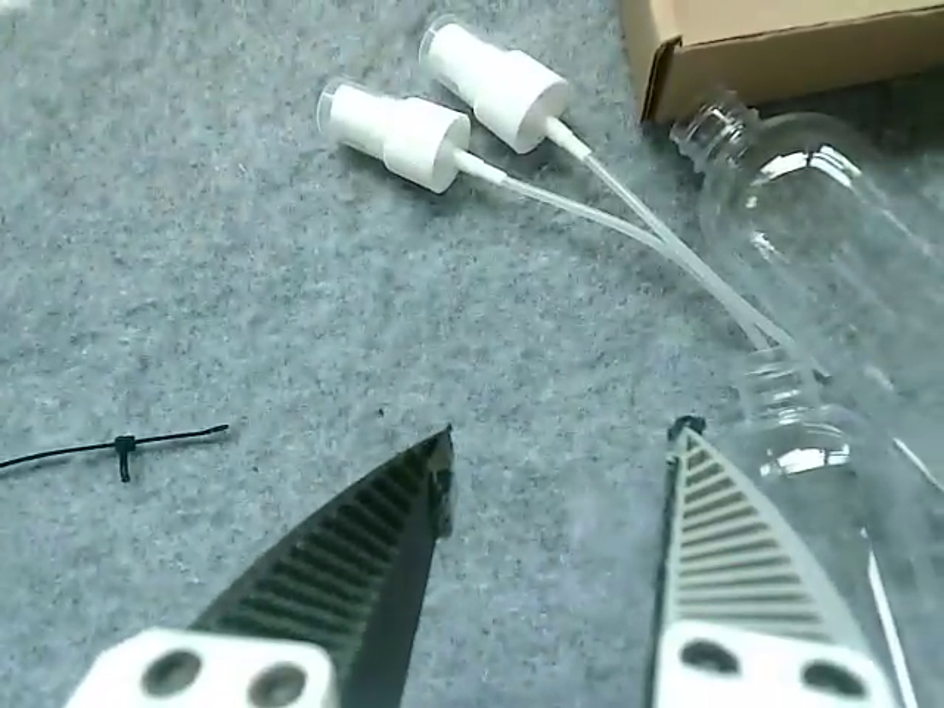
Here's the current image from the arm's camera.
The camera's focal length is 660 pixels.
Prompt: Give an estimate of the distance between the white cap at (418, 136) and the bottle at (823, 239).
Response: It comes to 11.4 centimeters.

